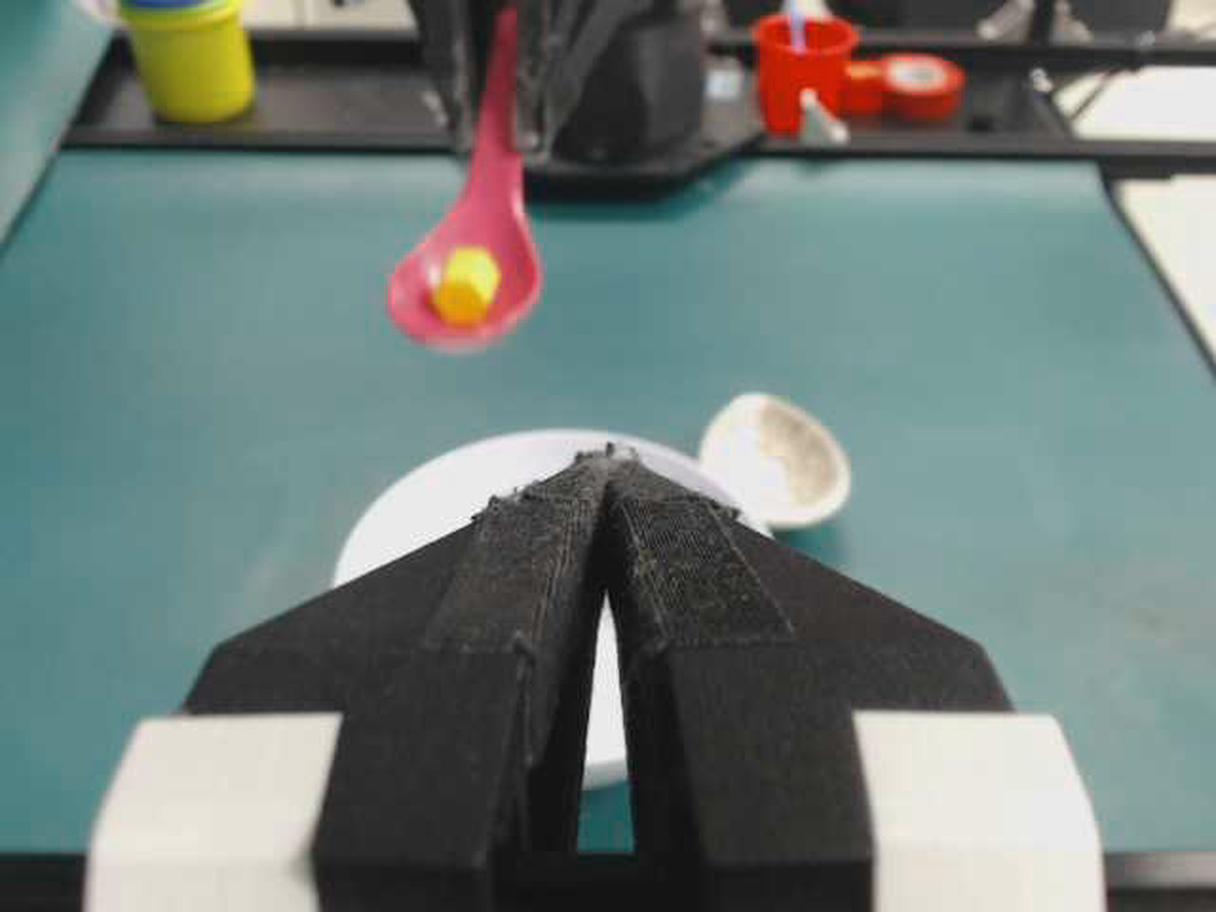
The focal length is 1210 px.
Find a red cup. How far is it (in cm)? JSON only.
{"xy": [802, 65], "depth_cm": 82.1}
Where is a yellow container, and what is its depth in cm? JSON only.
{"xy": [187, 54], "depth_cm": 79.9}
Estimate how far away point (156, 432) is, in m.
0.57
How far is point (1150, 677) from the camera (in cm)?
46.9
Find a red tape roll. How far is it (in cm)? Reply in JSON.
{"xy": [922, 86], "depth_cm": 86.6}
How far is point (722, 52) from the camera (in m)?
0.94
